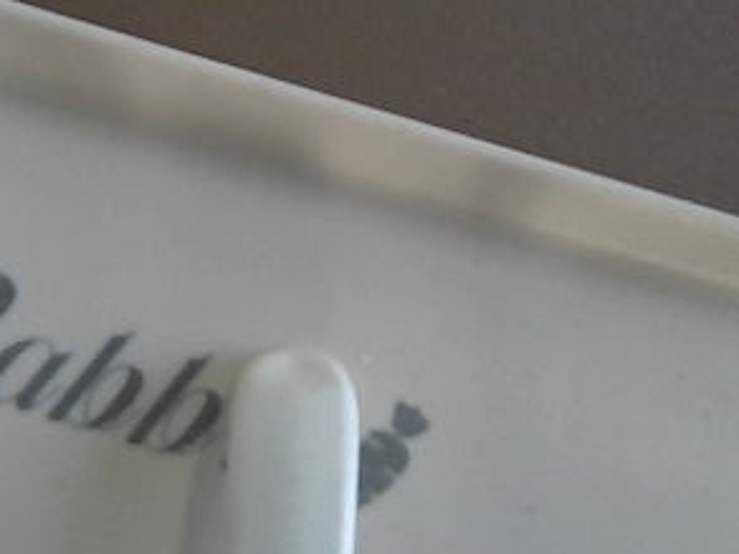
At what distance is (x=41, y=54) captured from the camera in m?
0.162

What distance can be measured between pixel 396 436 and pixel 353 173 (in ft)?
0.126

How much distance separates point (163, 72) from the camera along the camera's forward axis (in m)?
0.164

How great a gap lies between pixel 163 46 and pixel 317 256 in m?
0.040

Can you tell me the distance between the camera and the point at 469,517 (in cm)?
17.1

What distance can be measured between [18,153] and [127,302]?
0.027 m

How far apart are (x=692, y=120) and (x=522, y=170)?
0.109ft

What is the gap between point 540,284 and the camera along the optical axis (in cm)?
17.6

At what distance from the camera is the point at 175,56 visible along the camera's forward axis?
0.534 feet

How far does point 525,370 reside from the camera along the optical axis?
17.5cm

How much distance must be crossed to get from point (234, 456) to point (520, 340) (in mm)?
45

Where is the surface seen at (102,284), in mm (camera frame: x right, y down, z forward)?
(-38, 1, 166)

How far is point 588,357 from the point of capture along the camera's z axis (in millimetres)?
176

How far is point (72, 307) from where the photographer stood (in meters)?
0.165

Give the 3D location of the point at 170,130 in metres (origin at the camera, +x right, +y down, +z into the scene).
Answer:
(-0.029, -0.021, 0.168)

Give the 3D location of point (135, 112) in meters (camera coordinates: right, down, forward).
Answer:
(-0.034, -0.024, 0.167)

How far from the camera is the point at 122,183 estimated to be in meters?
0.168
